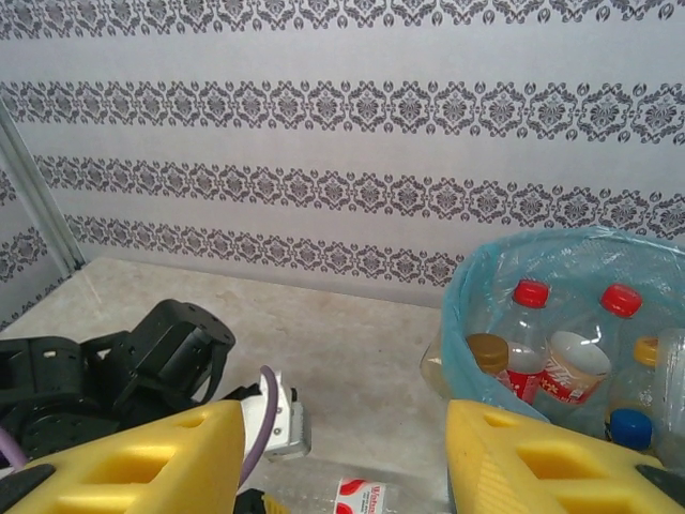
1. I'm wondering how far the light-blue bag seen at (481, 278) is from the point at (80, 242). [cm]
90.2 cm
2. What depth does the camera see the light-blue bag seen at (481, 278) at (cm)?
37.4 cm
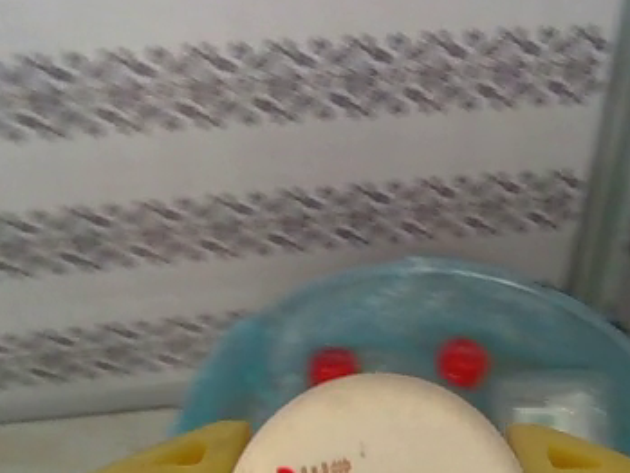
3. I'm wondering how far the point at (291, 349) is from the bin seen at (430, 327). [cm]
9.4 cm
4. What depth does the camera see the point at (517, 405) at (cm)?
39.5 cm
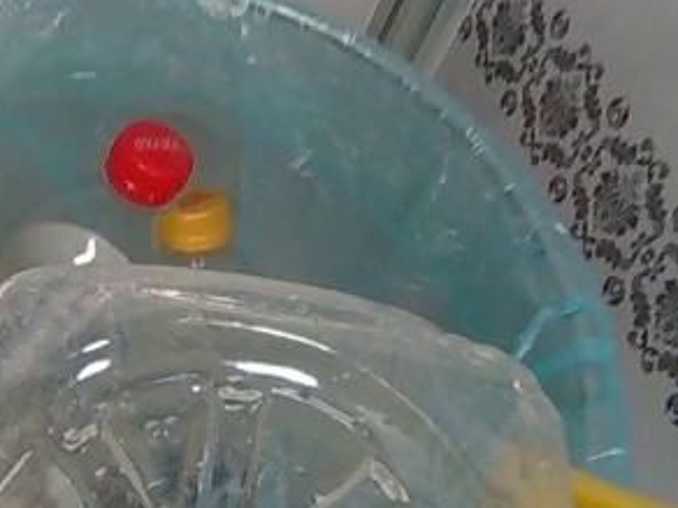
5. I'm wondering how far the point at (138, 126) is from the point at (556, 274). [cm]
15.0 cm
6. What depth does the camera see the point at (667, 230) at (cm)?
41.6 cm
